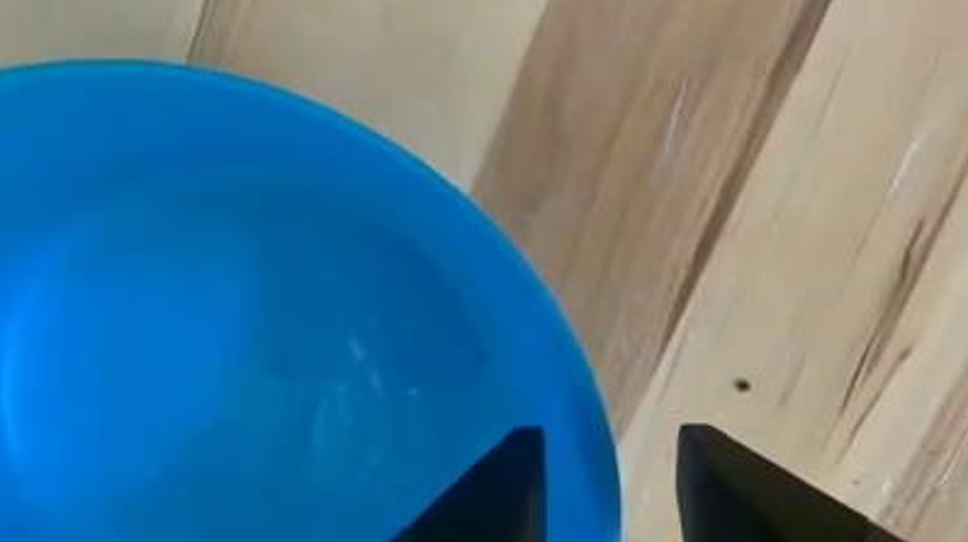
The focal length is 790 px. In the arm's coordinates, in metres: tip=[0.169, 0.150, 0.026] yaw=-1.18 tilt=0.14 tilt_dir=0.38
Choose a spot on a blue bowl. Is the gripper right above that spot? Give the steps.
Blue bowl: pixel (156, 334)
Where the gripper would land: (621, 445)
Error right in the picture: about -0.083 m
Error up in the picture: about 0.007 m
Picture right, in the arm's axes = (cos(yaw), sin(yaw)) = (cos(-1.18), sin(-1.18)) = (0.381, -0.925)
Picture up, in the arm's axes = (-sin(yaw), cos(yaw)) = (0.925, 0.381)
Move = error right * picture right + error up * picture up = -0.083 * (0.381, -0.925) + 0.007 * (0.925, 0.381) = (-0.025, 0.079) m
Target = tip + move = (0.169, 0.150) + (-0.025, 0.079) = (0.144, 0.229) m
Length of the move = sqrt((-0.025)^2 + 0.079^2) = 0.083 m
Lined up (within 0.02 m)? 0.083 >= 0.02, so no
